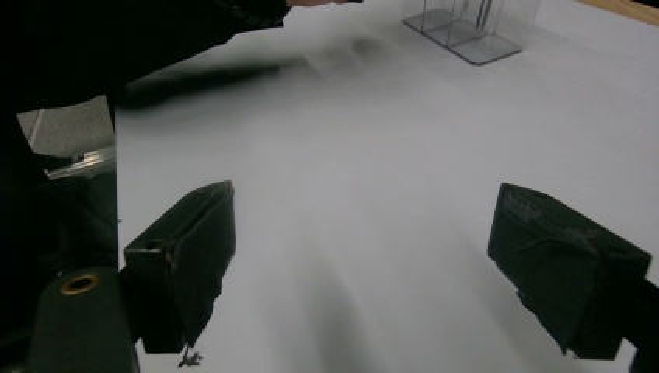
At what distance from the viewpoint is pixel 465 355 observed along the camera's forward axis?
0.488 ft

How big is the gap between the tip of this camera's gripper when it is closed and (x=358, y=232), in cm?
8.8

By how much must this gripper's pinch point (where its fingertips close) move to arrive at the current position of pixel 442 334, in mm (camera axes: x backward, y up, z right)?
(-43, -62, 43)

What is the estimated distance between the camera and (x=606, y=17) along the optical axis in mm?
348

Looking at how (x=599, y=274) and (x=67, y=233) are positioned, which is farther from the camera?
(x=67, y=233)

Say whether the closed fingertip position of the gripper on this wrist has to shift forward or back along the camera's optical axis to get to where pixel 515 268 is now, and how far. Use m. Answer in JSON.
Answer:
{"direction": "back", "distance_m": 0.028}

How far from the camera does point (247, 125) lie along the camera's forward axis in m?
0.277

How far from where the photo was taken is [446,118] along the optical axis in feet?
0.854

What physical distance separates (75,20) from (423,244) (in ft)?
0.950

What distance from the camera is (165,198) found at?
0.753 ft

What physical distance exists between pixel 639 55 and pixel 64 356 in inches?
16.59

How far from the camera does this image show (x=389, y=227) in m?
0.198

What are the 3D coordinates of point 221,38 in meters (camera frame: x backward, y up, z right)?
(-0.283, 0.124, -0.090)

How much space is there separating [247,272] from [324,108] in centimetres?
15.5

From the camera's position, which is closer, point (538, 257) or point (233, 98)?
point (538, 257)

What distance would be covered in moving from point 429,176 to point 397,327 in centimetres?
10.2

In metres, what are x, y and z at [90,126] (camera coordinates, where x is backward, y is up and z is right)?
(-1.337, 0.237, -0.949)

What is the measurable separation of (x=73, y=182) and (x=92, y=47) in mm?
150

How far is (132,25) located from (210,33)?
0.056 m

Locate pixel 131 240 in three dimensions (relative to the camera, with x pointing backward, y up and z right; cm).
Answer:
(-20.8, -3.3, -12.2)

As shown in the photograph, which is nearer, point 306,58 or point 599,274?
point 599,274

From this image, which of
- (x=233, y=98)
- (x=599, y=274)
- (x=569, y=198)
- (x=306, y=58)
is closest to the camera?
(x=599, y=274)

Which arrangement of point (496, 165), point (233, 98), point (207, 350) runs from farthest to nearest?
point (233, 98)
point (496, 165)
point (207, 350)

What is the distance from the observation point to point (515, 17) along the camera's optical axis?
296mm

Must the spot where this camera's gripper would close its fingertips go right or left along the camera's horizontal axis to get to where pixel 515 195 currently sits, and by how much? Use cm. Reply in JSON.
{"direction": "right", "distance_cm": 3.8}

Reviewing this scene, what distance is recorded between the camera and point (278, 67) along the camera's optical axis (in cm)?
33.7

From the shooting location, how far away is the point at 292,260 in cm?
18.9
